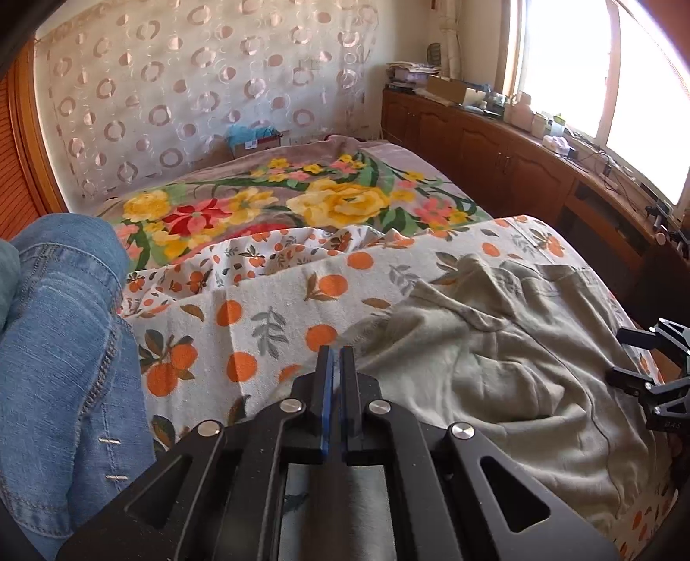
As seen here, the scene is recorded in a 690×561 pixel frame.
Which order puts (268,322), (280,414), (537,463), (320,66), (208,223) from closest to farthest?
(280,414), (537,463), (268,322), (208,223), (320,66)

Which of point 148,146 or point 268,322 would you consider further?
point 148,146

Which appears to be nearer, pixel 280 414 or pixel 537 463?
pixel 280 414

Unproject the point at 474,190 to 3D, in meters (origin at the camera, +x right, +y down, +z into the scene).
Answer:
(0.774, -0.573, 1.306)

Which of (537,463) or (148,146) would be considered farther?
(148,146)

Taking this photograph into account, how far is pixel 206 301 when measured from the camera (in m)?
0.184

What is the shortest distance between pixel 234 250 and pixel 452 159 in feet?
4.588

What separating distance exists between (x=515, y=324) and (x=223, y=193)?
2.929 ft

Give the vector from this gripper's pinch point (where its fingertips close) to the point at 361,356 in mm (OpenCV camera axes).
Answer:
(13, 3, 18)

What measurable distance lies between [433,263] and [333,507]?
192mm

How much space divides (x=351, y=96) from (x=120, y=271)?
6.426ft

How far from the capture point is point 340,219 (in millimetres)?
700

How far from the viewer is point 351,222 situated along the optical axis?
2.268ft

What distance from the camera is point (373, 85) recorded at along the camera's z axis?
60.17 inches

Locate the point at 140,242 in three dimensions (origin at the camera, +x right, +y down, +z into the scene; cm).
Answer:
(-56.3, -13.5, 59.3)

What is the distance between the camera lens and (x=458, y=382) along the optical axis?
0.129 metres

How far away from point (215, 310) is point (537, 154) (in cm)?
137.8

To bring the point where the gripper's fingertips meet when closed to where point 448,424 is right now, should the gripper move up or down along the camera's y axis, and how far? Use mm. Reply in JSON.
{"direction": "down", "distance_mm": 34}

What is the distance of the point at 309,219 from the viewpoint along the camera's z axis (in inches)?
27.52

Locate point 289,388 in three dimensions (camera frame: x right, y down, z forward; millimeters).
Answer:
(-28, 55, 141)

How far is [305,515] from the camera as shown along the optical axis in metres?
0.090

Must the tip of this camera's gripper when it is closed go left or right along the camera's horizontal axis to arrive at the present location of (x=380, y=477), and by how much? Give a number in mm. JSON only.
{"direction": "right", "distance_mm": 19}

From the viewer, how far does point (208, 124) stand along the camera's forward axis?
1295 mm

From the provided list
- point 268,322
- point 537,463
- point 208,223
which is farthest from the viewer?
point 208,223

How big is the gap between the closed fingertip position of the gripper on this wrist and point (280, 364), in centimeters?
4.5

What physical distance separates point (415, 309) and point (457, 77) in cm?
205.3

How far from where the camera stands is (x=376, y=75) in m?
1.472
